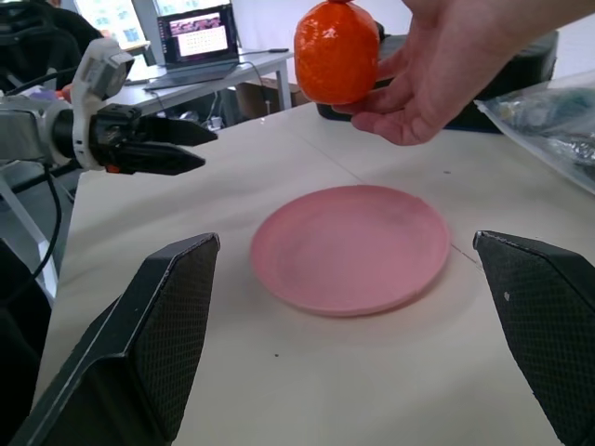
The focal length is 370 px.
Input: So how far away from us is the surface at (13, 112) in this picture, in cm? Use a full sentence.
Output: The distance from the camera to the surface at (13, 112) is 35.1 cm.
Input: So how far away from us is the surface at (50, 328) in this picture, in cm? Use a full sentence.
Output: The distance from the camera to the surface at (50, 328) is 37.5 cm.
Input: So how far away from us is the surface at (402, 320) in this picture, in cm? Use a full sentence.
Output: The distance from the camera to the surface at (402, 320) is 30.4 cm.
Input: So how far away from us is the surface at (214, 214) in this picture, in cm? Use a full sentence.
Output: The distance from the camera to the surface at (214, 214) is 50.4 cm.
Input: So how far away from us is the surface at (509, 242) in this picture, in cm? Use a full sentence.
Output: The distance from the camera to the surface at (509, 242) is 8.7 cm.
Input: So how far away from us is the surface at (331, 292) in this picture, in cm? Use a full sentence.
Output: The distance from the camera to the surface at (331, 292) is 33.8 cm.
